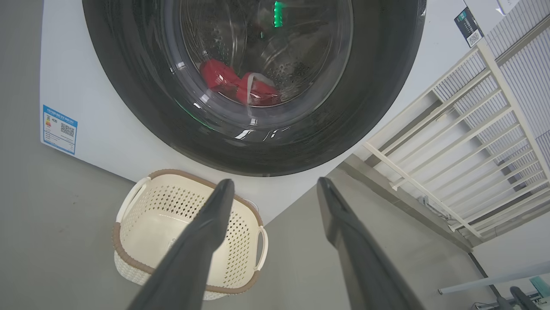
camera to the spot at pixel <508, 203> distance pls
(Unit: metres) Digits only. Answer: 1.849
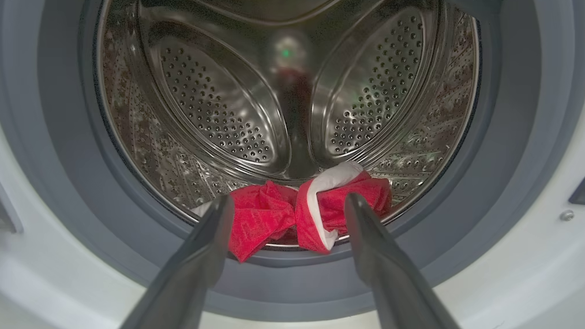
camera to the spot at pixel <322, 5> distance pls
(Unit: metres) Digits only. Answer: 0.435
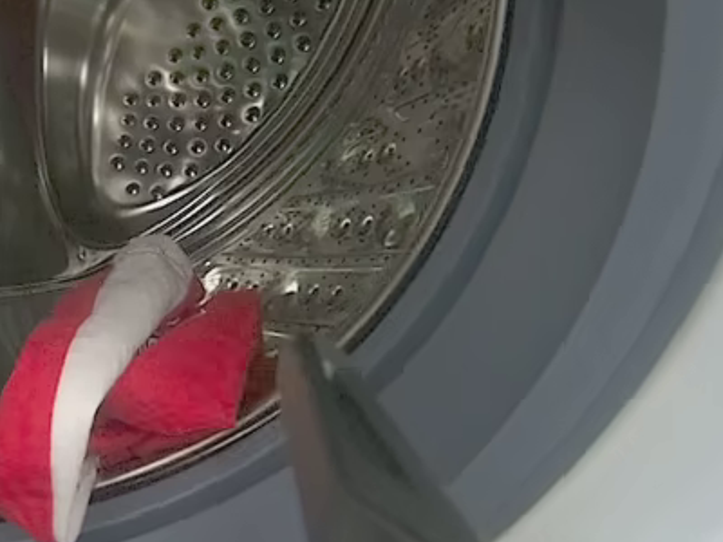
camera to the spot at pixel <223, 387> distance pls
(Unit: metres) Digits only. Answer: 0.287
